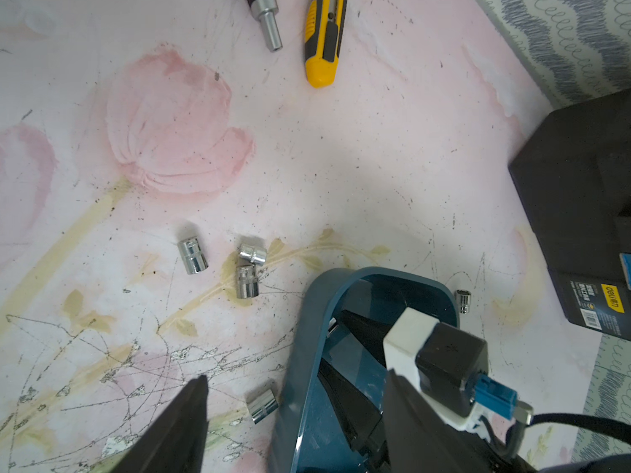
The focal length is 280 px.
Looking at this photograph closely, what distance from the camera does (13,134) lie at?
17.4cm

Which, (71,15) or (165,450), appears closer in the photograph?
(165,450)

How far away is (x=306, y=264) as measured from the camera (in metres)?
0.287

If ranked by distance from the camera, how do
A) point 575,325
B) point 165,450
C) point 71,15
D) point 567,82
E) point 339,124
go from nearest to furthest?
point 165,450 → point 71,15 → point 339,124 → point 567,82 → point 575,325

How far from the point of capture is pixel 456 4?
367mm

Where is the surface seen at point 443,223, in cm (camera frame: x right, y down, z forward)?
(16.4, -1.6, 38.1)

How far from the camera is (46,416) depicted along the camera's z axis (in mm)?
193

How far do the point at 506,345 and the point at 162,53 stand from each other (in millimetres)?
570

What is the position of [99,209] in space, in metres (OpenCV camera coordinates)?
(-0.160, -0.018, 0.200)

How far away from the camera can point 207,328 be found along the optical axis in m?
0.244

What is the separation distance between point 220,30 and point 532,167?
422mm

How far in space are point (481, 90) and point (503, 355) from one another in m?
0.373

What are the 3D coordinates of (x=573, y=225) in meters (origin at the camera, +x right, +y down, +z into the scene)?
(0.359, -0.015, 0.421)

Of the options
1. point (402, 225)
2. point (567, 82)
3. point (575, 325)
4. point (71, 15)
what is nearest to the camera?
point (71, 15)

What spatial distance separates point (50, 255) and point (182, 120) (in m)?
0.132

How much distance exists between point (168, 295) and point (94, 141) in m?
0.122

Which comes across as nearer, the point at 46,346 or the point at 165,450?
the point at 165,450

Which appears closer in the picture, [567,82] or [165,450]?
[165,450]

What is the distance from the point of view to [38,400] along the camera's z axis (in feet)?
0.623

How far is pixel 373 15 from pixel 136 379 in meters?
0.397

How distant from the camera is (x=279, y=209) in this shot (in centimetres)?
27.0

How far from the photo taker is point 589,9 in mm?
387

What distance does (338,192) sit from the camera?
30.0cm
